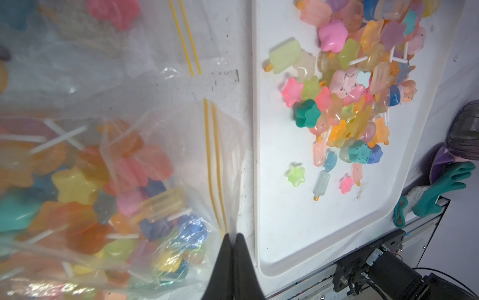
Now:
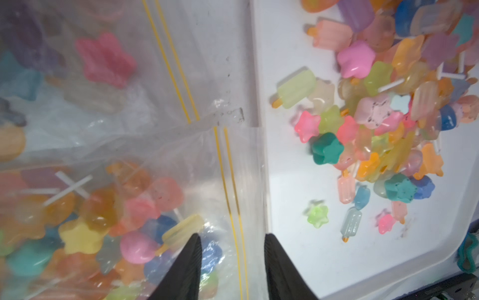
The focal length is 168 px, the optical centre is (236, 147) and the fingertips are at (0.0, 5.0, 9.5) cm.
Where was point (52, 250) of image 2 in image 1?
[40, 202]
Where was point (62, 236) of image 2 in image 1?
[56, 183]
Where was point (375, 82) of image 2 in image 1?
[347, 56]
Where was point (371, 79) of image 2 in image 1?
[344, 53]
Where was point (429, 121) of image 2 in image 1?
[382, 96]
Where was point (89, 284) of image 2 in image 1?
[84, 237]
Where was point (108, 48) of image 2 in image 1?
out of view
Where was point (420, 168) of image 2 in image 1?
[374, 138]
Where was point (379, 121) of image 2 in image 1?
[348, 91]
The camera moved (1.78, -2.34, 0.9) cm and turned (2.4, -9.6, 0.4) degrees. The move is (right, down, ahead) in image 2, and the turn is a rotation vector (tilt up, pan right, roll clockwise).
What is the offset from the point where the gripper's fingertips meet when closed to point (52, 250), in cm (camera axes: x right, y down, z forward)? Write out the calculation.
Match in image 1: (40, 202)
Lens distortion: small
Corrected for the turn = (40, 202) rotated by (-2.4, 9.6, -0.4) degrees = (94, 202)
Shift in y = 202 - 250 = -48 px
Pixels from centre = 202 - 147 = 55 px
Depth = (focal length · move down - pixels from centre · move ahead) / shift = (168 · (-2.34) - 55 · 0.9) / (-48) = (-393.12 - 49.5) / (-48) = -442.62 / (-48) = 9.2 cm
Right of the camera ≈ -10.1 cm
Down from the camera ≈ 5.3 cm
Offset = (right, down, depth) - fingertips = (-10.1, 5.3, 9.2) - (0.0, 5.0, 9.5) = (-10.1, 0.3, -0.3) cm
Between the fingers? no
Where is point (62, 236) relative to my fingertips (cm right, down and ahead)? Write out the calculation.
Match in image 1: (56, 183)
Lens distortion: small
Corrected for the turn = (56, 183) rotated by (-2.4, 9.6, -0.4) degrees = (107, 186)
Shift in y = 186 - 236 = -50 px
Pixels from centre = 186 - 147 = 39 px
Depth = (focal length · move down - pixels from centre · move ahead) / shift = (168 · (-2.34) - 39 · 0.9) / (-50) = (-393.12 - 35.1) / (-50) = -428.22 / (-50) = 8.6 cm
Right of the camera ≈ -8.9 cm
Down from the camera ≈ 4.2 cm
Offset = (right, down, depth) - fingertips = (-8.9, 4.2, 8.6) - (0.0, 5.0, 9.5) = (-8.9, -0.8, -0.9) cm
Between the fingers? no
